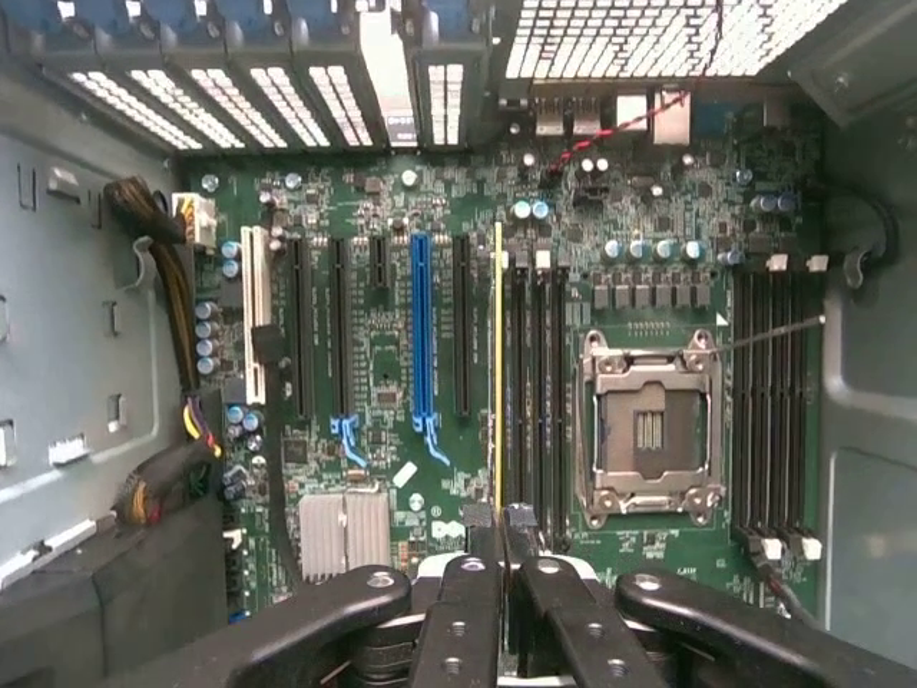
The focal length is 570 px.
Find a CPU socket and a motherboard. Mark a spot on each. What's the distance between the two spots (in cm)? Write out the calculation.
CPU socket: pixel (648, 409), depth ≈ 28.9 cm
Motherboard: pixel (581, 387), depth ≈ 28.4 cm
Offset across the image ≈ 3.8 cm
Depth offset = 28.9 − 28.4 = 0.5 cm
Distance = √(offset across the image² + depth offset²) = √(3.8² + 0.5²) = 3.8 cm
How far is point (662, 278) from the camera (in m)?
0.289
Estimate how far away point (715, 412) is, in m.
0.291
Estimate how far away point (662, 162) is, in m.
0.286
